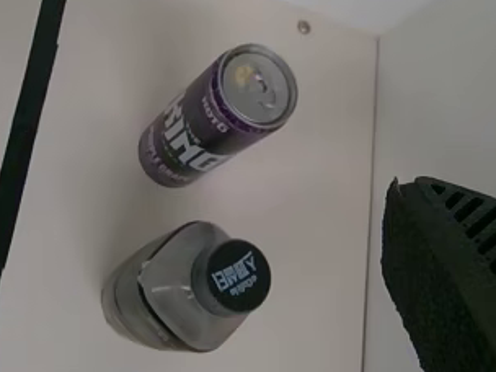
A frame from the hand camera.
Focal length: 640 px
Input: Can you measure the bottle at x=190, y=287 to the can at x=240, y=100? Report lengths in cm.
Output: The distance is about 11.4cm.
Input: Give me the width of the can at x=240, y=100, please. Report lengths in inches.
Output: Just about 2.1in.
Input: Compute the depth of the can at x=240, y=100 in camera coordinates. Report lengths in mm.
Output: That's 382mm.
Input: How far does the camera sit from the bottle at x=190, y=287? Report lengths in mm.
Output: The bottle at x=190, y=287 sits about 348mm away.
